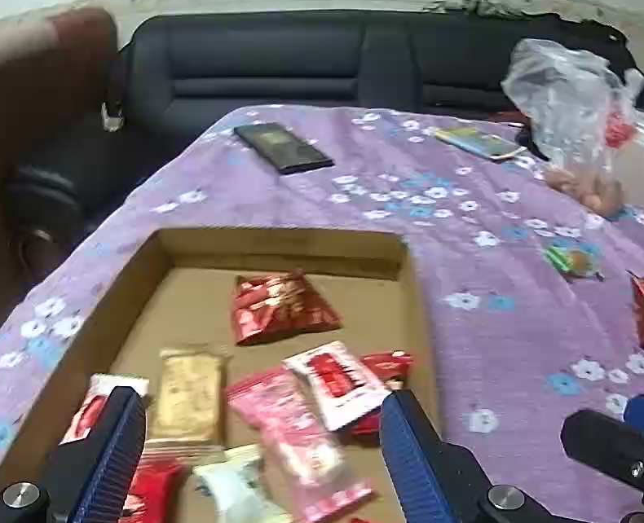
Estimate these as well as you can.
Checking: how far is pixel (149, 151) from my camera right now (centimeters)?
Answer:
152 centimeters
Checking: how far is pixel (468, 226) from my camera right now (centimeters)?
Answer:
48 centimeters
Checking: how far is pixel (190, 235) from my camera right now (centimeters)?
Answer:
40 centimeters
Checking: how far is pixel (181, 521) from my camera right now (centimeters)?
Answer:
22 centimeters
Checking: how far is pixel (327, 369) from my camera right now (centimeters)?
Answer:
29 centimeters
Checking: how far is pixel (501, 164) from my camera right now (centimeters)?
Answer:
62 centimeters
